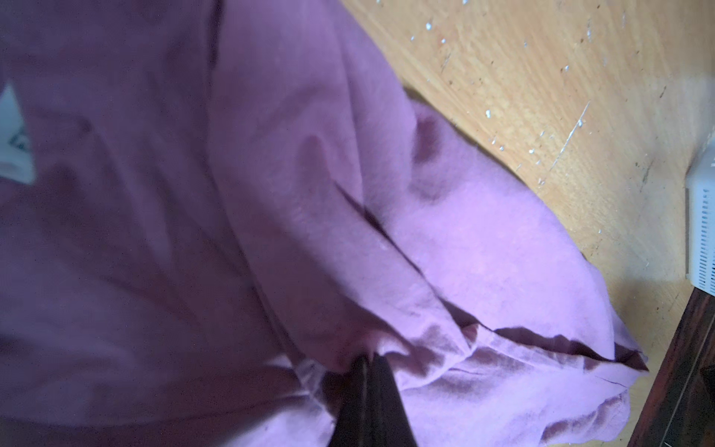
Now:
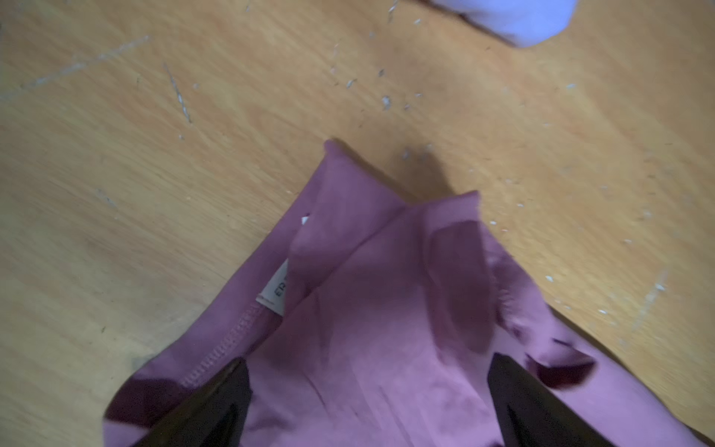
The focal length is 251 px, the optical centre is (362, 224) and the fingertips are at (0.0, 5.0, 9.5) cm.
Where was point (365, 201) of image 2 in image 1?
out of view
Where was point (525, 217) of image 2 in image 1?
[470, 23]
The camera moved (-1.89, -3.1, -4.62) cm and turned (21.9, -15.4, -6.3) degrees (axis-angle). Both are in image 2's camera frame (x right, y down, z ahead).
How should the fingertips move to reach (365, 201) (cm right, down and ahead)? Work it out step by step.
Same point in image 1: out of view, so can't triangulate
Depth ≈ 14.0 cm
Right of the camera = (x - centre x) * depth / focal length = (365 - 362) * 14.0 / 251 = 0.2 cm
Down from the camera = (y - centre y) * depth / focal length = (201 - 224) * 14.0 / 251 = -1.3 cm
From the fingertips = (right, down, depth) - fingertips = (0.2, -1.3, 14.0) - (0.0, 5.0, 9.5) = (0.2, -6.3, 4.5) cm
Between the fingers? no
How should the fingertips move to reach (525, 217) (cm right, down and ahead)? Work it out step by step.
Same point in image 1: (470, 23)
Lens distortion: small, but non-square pixels can throw off triangulation
Depth ≈ 17.3 cm
Right of the camera = (x - centre x) * depth / focal length = (525 - 362) * 17.3 / 251 = 11.2 cm
Down from the camera = (y - centre y) * depth / focal length = (217 - 224) * 17.3 / 251 = -0.5 cm
From the fingertips = (right, down, depth) - fingertips = (11.2, -0.5, 17.3) - (0.0, 5.0, 9.5) = (11.2, -5.5, 7.8) cm
Between the fingers? no
